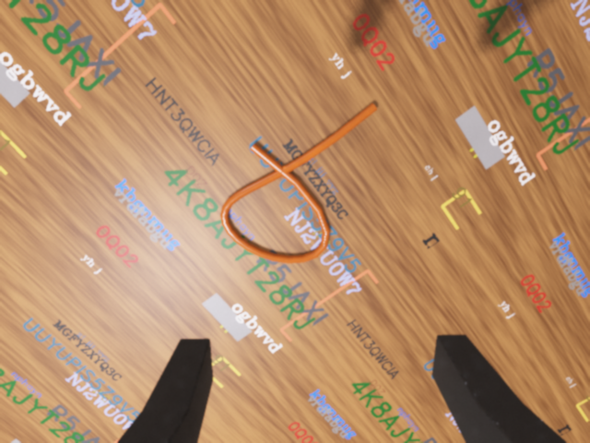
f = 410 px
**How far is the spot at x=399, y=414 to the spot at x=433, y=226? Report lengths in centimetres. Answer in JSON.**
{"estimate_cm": 18.0}

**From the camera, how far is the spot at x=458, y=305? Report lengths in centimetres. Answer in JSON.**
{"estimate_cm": 33.9}

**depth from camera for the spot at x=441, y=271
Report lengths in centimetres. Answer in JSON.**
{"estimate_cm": 33.0}

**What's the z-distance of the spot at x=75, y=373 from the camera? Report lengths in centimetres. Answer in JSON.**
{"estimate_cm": 35.2}

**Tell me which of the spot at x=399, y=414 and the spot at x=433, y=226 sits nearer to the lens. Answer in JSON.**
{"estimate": "spot at x=433, y=226"}

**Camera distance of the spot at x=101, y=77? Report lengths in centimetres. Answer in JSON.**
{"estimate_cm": 27.8}

